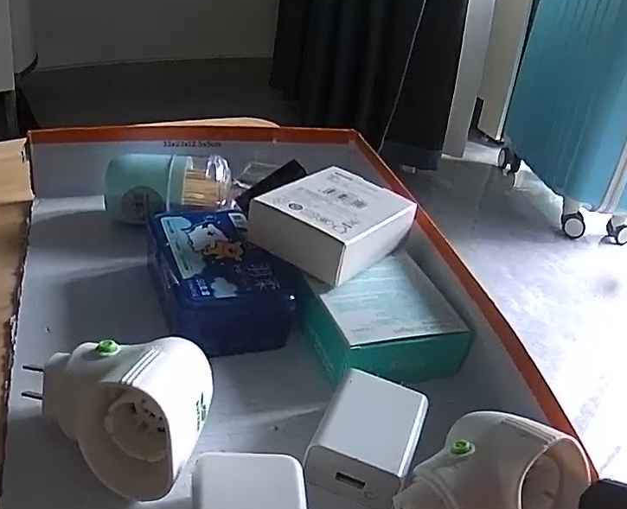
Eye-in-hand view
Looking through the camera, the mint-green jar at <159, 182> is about 13.2 inches away.
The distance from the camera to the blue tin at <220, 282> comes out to 10.9 inches.
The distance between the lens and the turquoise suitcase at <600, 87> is 47.1 inches.
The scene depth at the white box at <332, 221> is 11.5 inches.
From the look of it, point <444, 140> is 56.3 inches from the camera.
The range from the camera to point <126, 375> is 7.9 inches.
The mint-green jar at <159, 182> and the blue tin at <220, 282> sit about 3.4 inches from each other.
